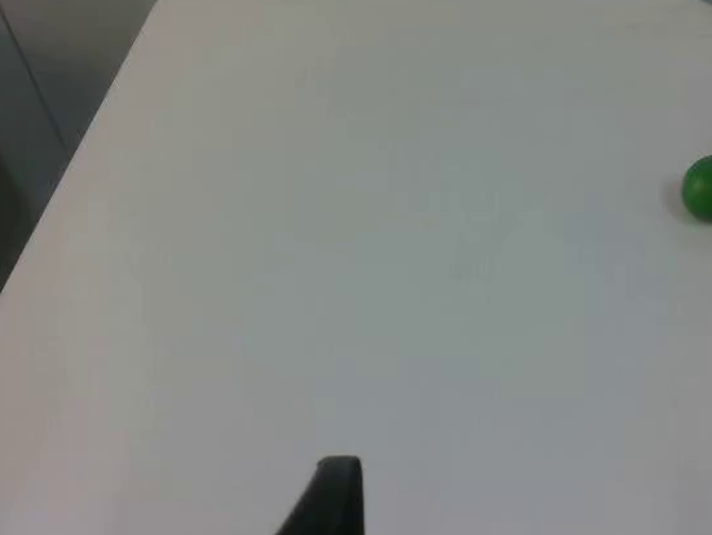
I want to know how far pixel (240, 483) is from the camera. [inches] 16.6in
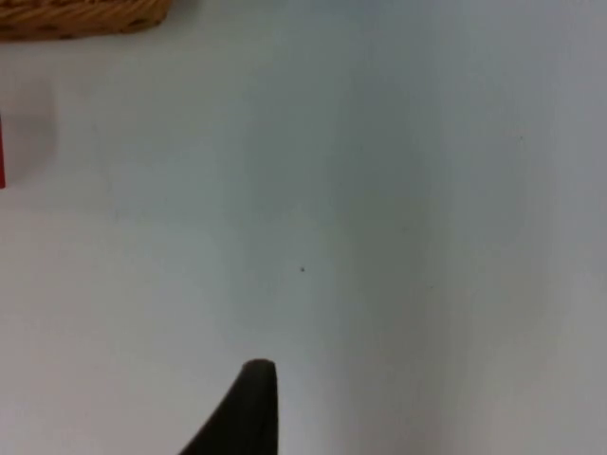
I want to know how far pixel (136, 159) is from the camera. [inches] 13.6in
